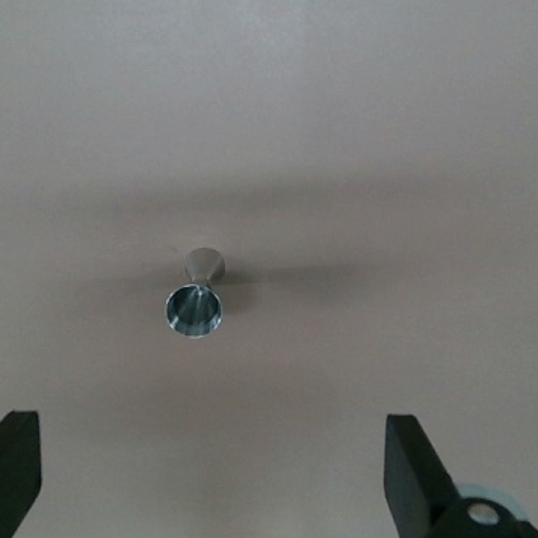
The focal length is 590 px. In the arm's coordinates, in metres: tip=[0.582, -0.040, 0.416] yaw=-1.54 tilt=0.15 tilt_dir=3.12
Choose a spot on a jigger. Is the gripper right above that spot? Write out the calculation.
Jigger: pixel (195, 303)
Where the gripper would land: (245, 162)
Gap right in the image: about -0.042 m
Gap up in the image: about -0.102 m
Image right, in the arm's axes = (cos(yaw), sin(yaw)) = (cos(-1.54), sin(-1.54)) = (0.031, -1.000)
Image up, in the arm's axes = (-sin(yaw), cos(yaw)) = (1.000, 0.031)
Move = gap right * image right + gap up * image up = -0.042 * (0.031, -1.000) + (-0.102) * (1.000, 0.031) = (-0.103, 0.039) m
Goal = tip + move = (0.582, -0.040) + (-0.103, 0.039) = (0.479, -0.001) m
Length of the move = sqrt((-0.103)^2 + 0.039^2) = 0.110 m
Lined up (within 0.02 m)? 0.110 >= 0.02, so no
